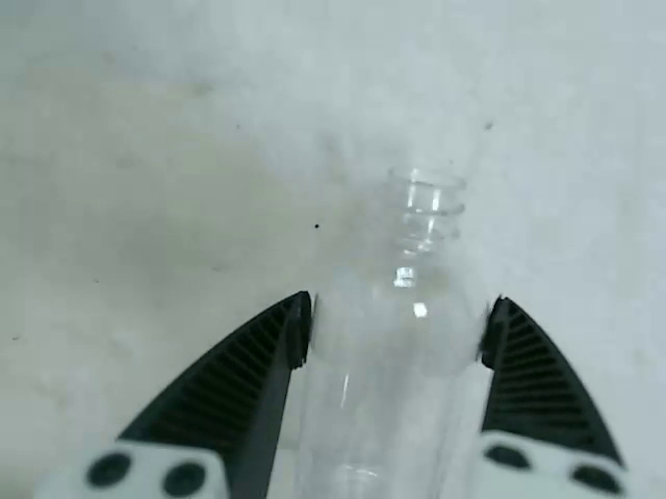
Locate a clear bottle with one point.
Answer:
[401, 355]

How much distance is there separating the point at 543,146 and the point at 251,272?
8.7cm

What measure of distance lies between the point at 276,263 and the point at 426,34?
0.235 ft

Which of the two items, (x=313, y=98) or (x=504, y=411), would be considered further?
(x=313, y=98)

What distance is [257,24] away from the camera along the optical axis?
0.112m

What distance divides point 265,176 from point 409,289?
0.050 metres

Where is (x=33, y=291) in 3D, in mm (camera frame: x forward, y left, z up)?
(140, 92, -12)

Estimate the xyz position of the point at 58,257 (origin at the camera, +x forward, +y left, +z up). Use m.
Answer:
(0.136, 0.082, -0.002)

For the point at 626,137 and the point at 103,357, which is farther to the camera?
the point at 103,357

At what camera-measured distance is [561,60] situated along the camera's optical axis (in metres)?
0.115

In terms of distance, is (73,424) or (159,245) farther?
(73,424)

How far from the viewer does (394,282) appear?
12.9cm

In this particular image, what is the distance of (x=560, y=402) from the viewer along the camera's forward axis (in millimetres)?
88

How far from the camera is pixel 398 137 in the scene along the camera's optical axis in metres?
0.122

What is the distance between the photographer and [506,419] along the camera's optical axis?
0.087m

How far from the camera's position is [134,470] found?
7.4 cm

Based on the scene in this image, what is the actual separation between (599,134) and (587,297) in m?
0.048

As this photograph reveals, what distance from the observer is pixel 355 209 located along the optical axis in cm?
12.9
